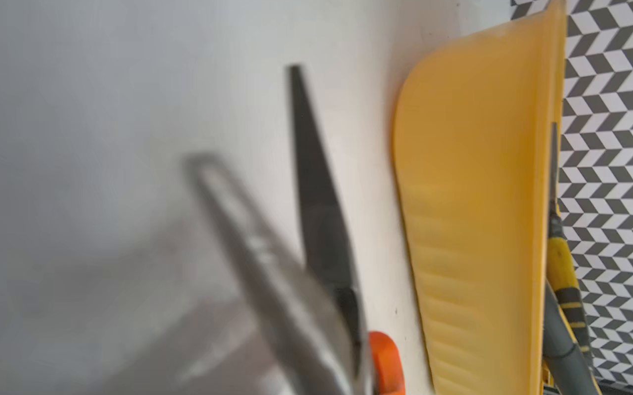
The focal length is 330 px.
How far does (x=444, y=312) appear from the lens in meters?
0.162

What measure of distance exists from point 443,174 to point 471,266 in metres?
0.042

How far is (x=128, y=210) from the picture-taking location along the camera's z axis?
0.220 feet

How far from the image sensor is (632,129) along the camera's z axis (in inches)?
16.23

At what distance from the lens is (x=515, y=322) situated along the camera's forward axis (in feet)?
0.455

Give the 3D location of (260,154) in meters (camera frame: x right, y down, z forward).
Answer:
(-0.014, -0.010, 0.092)

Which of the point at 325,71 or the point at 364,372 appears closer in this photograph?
the point at 364,372

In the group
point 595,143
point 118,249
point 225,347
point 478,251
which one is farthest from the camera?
point 595,143

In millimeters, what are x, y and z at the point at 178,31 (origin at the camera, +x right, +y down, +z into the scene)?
(-28, -32, 75)

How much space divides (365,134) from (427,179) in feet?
0.114

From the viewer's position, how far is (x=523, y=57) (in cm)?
12.5

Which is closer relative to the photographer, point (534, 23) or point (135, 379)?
point (135, 379)

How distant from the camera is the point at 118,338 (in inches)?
2.66

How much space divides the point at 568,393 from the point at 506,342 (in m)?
0.064

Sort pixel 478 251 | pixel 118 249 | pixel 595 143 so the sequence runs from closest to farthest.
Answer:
pixel 118 249, pixel 478 251, pixel 595 143

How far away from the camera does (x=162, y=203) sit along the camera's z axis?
0.072 meters

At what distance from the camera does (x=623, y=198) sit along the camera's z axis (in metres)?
0.447

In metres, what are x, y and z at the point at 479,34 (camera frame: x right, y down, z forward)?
(0.076, -0.070, 0.150)

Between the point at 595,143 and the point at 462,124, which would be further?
the point at 595,143

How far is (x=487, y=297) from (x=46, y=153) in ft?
0.512

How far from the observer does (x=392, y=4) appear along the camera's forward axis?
16.0cm

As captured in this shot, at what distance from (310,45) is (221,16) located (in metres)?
0.034

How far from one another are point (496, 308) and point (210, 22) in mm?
149
